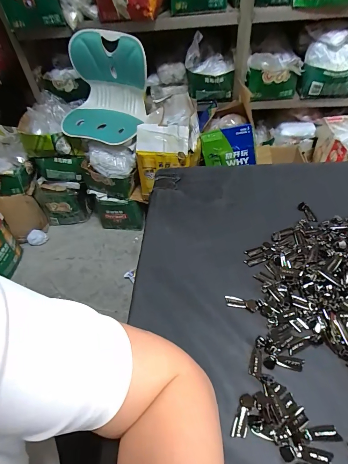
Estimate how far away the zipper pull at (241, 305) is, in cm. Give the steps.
Edge pixels: (225, 301), (259, 307)
True span ~ 4.1 cm
Span in pixels = sqrt((259 - 225)**2 + (307 - 301)**2) = 35 px
Focal length ~ 270 px
Depth = focal length * true span / span in pixels = 270 * 4.1 / 35 = 31.6 cm
